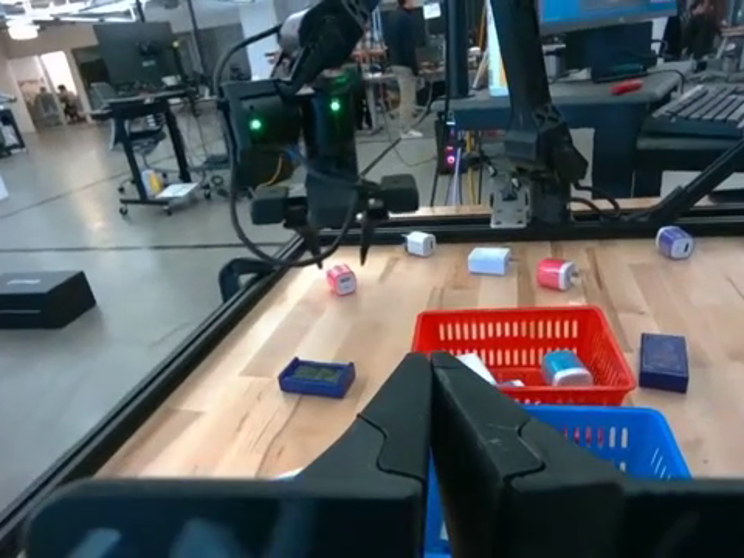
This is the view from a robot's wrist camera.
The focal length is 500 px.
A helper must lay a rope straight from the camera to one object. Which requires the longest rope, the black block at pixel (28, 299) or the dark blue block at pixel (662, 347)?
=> the black block
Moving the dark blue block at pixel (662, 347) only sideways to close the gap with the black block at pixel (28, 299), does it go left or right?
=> left
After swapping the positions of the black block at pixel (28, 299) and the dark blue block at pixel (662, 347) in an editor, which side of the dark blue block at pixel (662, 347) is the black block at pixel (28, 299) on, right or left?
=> right
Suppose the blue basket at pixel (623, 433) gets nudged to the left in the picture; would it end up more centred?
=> yes
